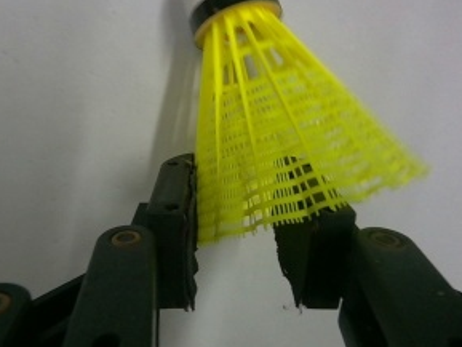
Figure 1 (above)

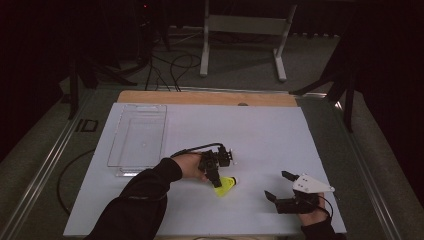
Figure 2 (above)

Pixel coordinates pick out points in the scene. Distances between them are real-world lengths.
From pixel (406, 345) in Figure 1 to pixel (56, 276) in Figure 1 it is 0.103 meters.
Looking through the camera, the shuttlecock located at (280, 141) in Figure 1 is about 0.076 meters away.
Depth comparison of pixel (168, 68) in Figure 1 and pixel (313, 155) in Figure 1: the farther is pixel (168, 68) in Figure 1.
